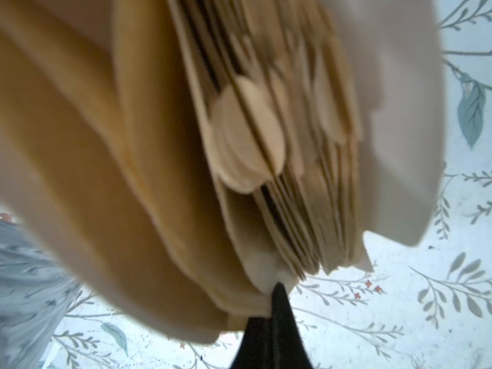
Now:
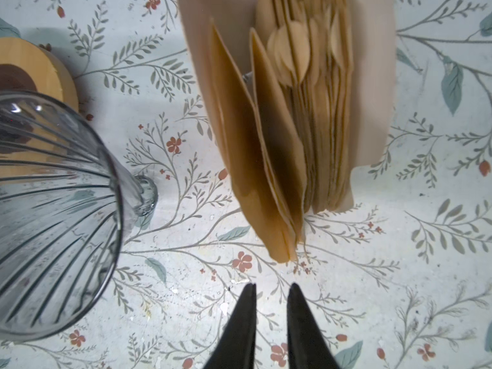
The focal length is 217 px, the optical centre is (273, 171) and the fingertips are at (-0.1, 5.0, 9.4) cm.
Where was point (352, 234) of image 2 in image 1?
[346, 294]
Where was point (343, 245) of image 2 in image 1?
[335, 307]
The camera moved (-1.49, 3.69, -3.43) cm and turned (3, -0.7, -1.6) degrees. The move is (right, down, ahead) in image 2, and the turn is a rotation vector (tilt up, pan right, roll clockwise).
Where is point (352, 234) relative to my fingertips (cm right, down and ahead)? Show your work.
Same point in image 1: (346, 294)
Lens distortion: small
With the camera's turn undone = (346, 294) rotated by (-3, 0.7, 1.6) degrees = (348, 312)
Disparity in y = 312 − 234 = 78 px
Pixels from centre = 312 − 171 = 141 px
Depth = (focal length × move down − pixels from centre × move ahead) ÷ disparity = (217 × 3.69 − 141 × (-3.43)) ÷ 78 = (800.73 − (-483.63)) ÷ 78 = 1284.36 ÷ 78 = 16.5 cm
Right of the camera ≈ 6.0 cm
Down from the camera ≈ 4.4 cm
From the fingertips = (right, down, depth) − fingertips = (6.0, 4.4, 16.5) − (-0.1, 5.0, 9.4) = (6.1, -0.6, 7.1) cm
Between the fingers? no
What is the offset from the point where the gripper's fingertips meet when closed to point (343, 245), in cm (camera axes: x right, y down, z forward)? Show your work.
Same point in image 1: (335, 307)
Lens distortion: small
With the camera's turn undone = (335, 307) rotated by (-3, 0.7, 1.6) degrees = (336, 326)
Disparity in y = 326 − 245 = 81 px
Pixels from centre = 326 − 171 = 155 px
Depth = (focal length × move down − pixels from centre × move ahead) ÷ disparity = (217 × 3.69 − 155 × (-3.43)) ÷ 81 = (800.73 − (-531.65)) ÷ 81 = 1332.38 ÷ 81 = 16.4 cm
Right of the camera ≈ 5.3 cm
Down from the camera ≈ 5.2 cm
From the fingertips = (right, down, depth) − fingertips = (5.3, 5.2, 16.4) − (-0.1, 5.0, 9.4) = (5.4, 0.2, 7.0) cm
Between the fingers? no
